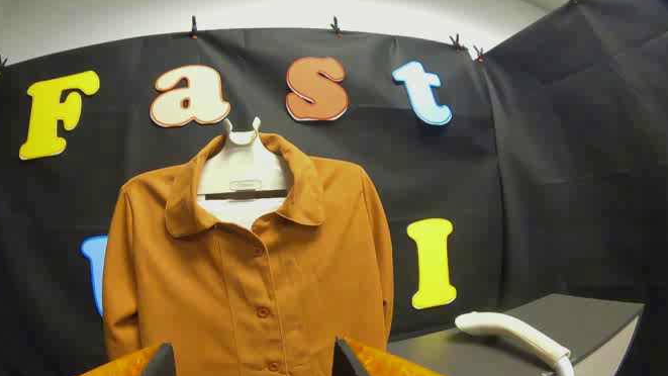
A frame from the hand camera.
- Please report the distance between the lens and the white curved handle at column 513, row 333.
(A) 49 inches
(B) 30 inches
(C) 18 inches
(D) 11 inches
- C
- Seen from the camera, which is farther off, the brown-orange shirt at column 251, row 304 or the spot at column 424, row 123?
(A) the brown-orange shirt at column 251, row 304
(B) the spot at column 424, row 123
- B
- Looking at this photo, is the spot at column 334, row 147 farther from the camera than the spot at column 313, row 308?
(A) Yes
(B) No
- A
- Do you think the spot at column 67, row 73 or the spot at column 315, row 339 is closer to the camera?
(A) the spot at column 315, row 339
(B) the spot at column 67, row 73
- A
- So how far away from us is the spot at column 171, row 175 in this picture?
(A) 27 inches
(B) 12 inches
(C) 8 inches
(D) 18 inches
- D
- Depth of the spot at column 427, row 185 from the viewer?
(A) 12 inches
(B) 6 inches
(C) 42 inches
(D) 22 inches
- C
